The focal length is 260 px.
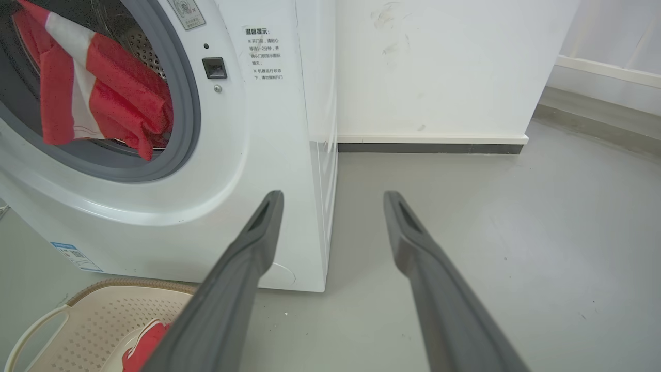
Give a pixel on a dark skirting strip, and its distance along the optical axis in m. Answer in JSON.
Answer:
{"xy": [428, 148], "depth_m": 0.951}

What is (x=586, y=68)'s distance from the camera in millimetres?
1073

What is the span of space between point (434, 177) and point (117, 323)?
91.7 centimetres

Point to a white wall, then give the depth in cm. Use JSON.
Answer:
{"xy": [439, 62], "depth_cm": 76.4}

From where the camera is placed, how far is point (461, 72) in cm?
77.2

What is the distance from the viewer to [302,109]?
27.8 cm

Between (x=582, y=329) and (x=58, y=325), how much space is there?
3.161ft

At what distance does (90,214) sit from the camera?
1.430ft

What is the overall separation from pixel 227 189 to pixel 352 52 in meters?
0.627

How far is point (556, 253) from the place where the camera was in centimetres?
60.6

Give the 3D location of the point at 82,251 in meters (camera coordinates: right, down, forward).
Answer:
(-0.538, 0.151, 0.529)

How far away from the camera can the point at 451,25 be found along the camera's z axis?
2.296 ft

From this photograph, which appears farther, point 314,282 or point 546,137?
point 546,137

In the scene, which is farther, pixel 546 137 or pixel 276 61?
pixel 546 137

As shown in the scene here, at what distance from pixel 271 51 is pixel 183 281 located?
0.552 m

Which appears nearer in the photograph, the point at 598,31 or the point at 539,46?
the point at 539,46

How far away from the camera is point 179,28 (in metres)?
0.253

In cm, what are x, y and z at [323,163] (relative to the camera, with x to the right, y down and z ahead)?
(-0.9, -3.3, 42.9)

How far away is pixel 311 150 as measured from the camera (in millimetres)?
322
